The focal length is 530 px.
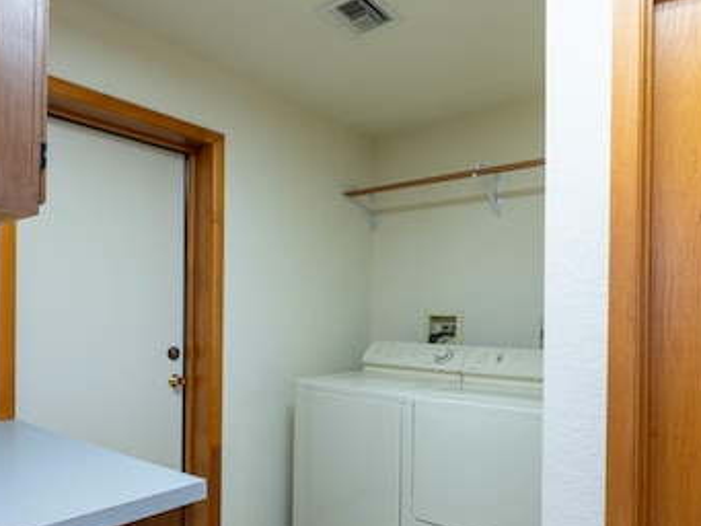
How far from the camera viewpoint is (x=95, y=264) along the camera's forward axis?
2196 millimetres

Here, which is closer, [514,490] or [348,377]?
[514,490]

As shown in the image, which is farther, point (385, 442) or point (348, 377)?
point (348, 377)

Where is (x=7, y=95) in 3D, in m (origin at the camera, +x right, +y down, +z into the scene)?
(-0.47, -0.22, 0.77)

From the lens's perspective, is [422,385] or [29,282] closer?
[29,282]

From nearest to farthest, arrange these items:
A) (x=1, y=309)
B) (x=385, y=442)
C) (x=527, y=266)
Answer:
(x=1, y=309) → (x=385, y=442) → (x=527, y=266)

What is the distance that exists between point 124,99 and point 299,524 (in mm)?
2026

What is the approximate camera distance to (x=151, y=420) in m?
2.30

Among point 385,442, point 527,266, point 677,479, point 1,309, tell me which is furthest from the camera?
point 527,266

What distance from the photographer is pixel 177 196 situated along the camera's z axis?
2.50 m

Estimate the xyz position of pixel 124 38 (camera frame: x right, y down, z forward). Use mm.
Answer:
(-879, -860, 2210)

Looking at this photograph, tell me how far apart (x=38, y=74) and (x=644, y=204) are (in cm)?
113

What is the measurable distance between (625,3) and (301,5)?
1230 mm

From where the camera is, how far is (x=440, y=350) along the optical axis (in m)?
2.59

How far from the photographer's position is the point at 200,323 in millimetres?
2424

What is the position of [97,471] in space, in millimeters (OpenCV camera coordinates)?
(-541, 452, 1111)

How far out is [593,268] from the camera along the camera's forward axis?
1.18 meters

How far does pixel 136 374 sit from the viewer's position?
2279 mm

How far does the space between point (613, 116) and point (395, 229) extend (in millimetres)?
2052

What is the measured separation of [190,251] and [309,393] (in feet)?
2.85

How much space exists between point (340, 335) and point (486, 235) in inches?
39.0

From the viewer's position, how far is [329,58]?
8.04 feet

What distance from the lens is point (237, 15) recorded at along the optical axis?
2.14m
